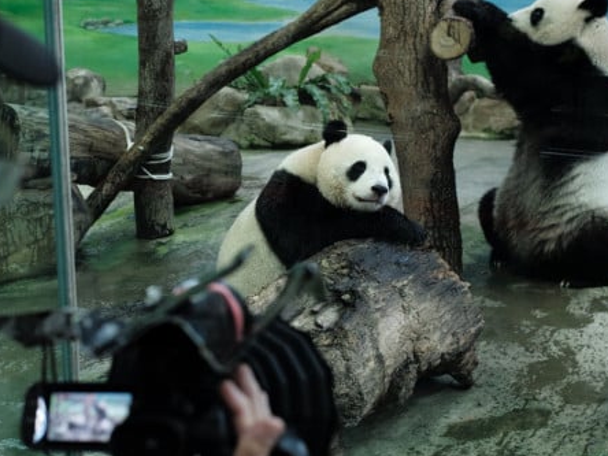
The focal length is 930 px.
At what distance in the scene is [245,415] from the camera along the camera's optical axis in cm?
79

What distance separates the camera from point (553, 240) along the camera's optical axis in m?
3.91

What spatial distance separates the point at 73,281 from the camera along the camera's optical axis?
2585 mm

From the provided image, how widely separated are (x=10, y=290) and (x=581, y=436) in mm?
2044

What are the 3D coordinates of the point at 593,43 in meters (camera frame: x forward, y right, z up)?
(3.46, 1.06, 0.68)

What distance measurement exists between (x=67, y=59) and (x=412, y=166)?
4.15ft

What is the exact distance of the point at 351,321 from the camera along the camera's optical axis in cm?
316

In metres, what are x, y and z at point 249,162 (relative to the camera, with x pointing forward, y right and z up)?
(3.31, -0.19, 0.23)

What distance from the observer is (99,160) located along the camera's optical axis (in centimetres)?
326

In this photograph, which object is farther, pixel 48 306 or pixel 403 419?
pixel 403 419

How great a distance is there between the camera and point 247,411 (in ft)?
2.60

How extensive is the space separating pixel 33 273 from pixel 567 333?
2170mm

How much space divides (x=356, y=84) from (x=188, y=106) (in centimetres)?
58

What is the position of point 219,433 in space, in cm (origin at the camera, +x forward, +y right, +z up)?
(78, -7, -17)

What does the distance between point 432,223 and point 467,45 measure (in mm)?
660

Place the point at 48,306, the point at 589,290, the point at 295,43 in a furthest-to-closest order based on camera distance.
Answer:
the point at 589,290
the point at 295,43
the point at 48,306

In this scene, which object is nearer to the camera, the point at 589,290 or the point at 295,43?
the point at 295,43

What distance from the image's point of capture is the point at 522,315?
12.2ft

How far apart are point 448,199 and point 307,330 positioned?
0.77 metres

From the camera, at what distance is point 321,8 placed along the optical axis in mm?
3090

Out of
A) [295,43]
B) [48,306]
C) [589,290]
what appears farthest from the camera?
[589,290]

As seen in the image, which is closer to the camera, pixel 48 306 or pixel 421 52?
pixel 48 306

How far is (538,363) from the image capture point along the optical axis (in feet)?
11.8
